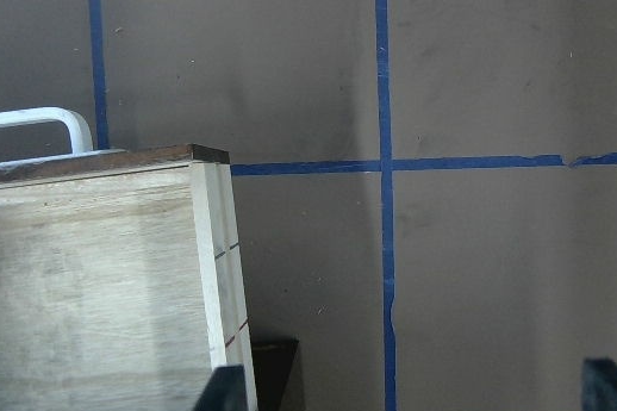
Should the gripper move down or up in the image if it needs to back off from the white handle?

down

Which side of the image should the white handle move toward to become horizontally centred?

right

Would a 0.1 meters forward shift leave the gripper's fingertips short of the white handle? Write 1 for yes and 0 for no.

1

